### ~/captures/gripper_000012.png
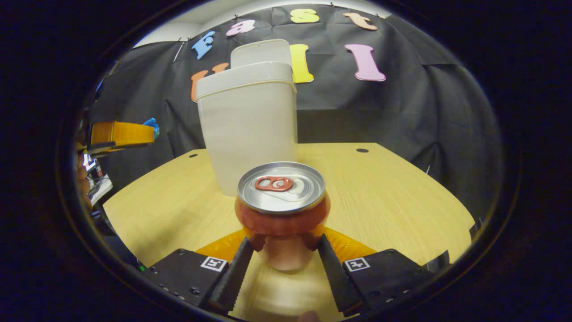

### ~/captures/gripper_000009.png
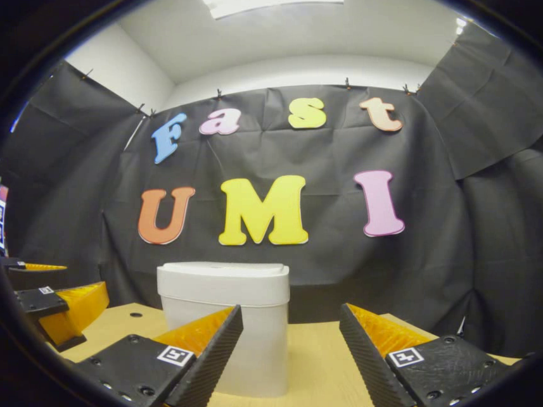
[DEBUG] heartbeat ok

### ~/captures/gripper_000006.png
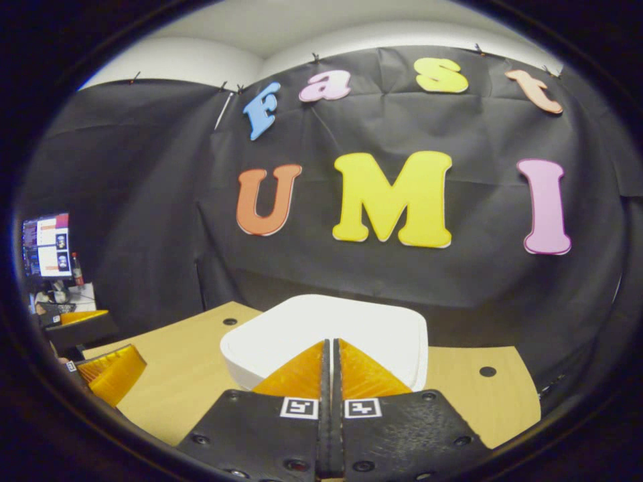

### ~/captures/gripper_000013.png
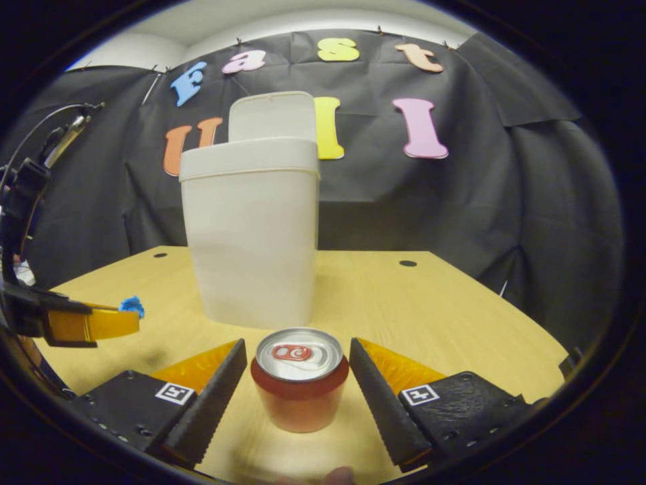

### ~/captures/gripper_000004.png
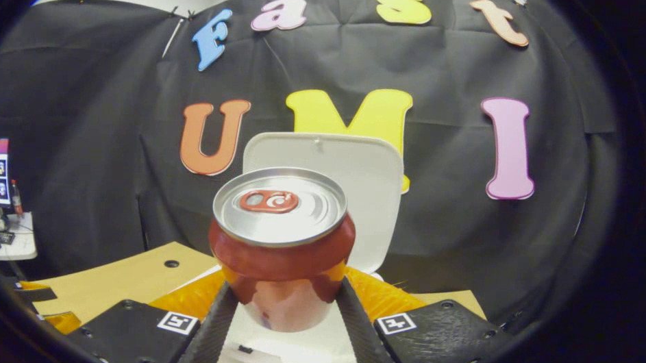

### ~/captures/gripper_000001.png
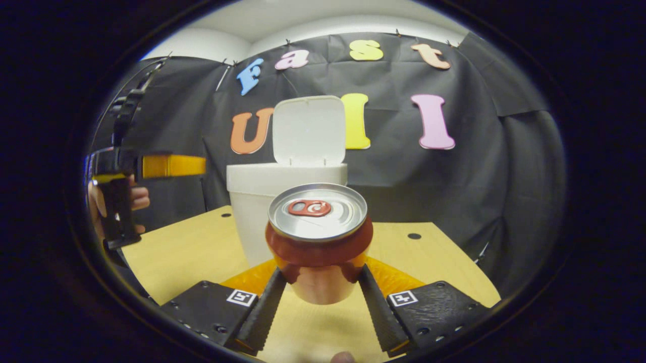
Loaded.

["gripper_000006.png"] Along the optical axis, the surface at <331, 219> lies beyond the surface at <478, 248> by 214 millimetres.
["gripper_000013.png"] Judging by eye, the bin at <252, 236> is 261 millimetres from the camera.
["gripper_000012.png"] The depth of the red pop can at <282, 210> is 73 millimetres.
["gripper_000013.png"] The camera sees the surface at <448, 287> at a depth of 444 millimetres.
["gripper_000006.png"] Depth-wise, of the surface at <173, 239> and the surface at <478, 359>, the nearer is the surface at <478, 359>.
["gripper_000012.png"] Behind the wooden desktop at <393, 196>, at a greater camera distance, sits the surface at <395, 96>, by 227 millimetres.
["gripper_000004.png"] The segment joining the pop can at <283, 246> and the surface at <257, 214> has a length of 19 millimetres.
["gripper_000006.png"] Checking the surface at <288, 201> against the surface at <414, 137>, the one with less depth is the surface at <414, 137>.
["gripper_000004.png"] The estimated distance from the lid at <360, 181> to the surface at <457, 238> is 441 millimetres.
